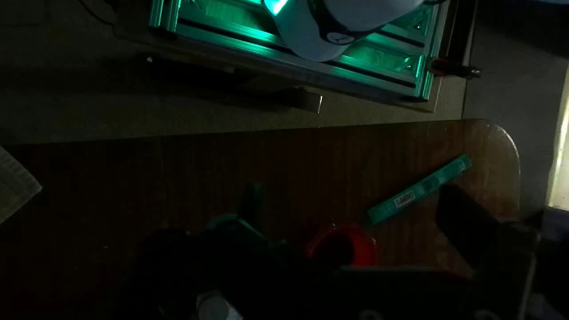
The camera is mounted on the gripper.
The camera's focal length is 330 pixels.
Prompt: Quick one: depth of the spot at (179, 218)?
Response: roughly 51.8 centimeters

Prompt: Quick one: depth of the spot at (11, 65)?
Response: roughly 97.9 centimeters

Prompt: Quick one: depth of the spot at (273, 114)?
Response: roughly 125.6 centimeters

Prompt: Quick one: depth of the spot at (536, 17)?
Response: roughly 165.8 centimeters

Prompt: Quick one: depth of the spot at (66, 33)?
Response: roughly 101.3 centimeters

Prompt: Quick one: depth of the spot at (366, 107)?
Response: roughly 137.9 centimeters

